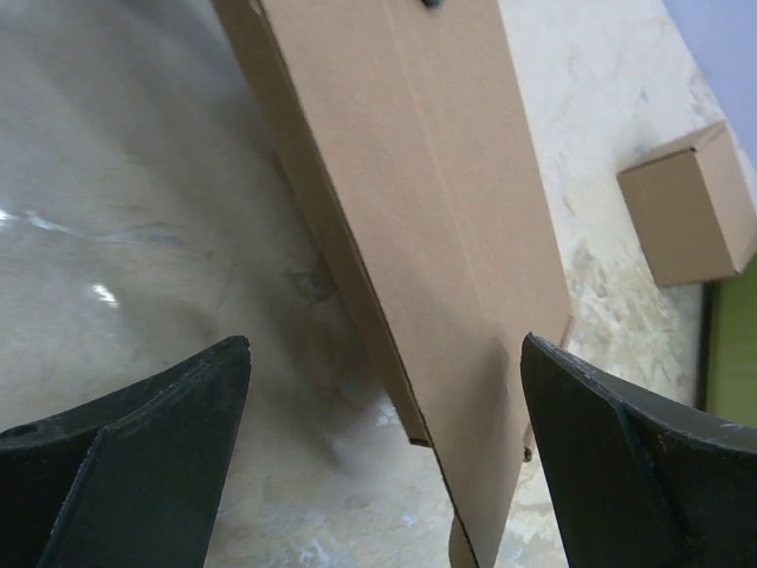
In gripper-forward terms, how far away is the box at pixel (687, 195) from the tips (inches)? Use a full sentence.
In the gripper's forward direction, the gap from the tips to the box at pixel (687, 195) measures 8.4 in.
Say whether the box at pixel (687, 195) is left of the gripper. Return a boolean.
false
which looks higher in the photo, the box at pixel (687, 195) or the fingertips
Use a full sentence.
The box at pixel (687, 195) is higher in the photo.
